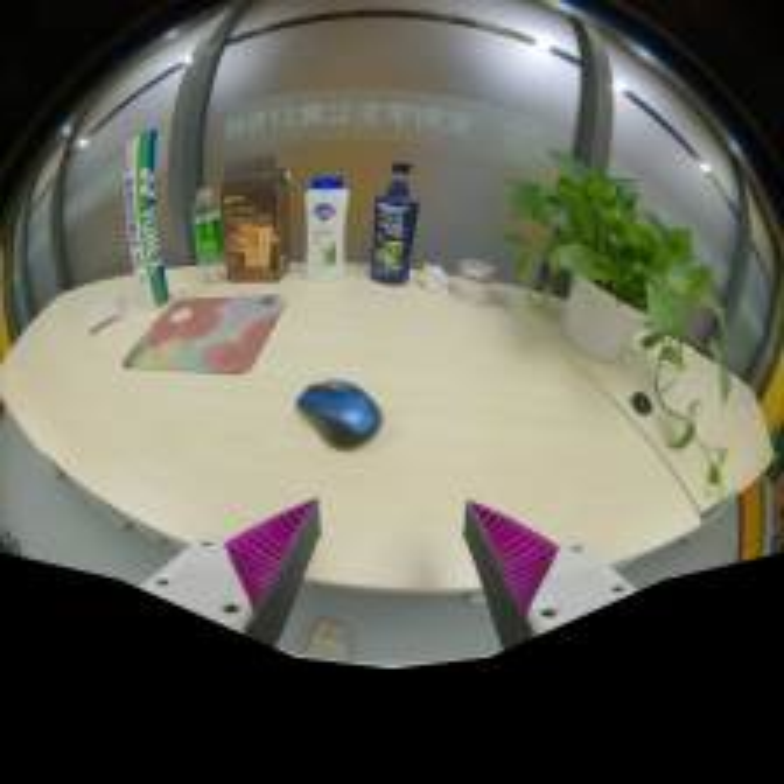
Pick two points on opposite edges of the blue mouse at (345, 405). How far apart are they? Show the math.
Physical size ~ 5.4 cm
Edges: (322, 429), (362, 390)
Size in the image = sqrt((362 - 322)**2 + (429 - 390)**2) = 56 px
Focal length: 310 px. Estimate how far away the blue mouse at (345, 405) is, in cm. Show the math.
Distance from the camera = focal length * physical size / size in the image = 310 * 5.4 / 56 = 29.9 cm
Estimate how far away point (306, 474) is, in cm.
26.6
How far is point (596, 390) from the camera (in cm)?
40.9
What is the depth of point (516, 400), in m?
0.370
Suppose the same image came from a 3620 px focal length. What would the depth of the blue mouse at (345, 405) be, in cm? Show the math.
Distance from the camera = focal length * physical size / size in the image = 3620 * 5.4 / 56 = 349.1 cm
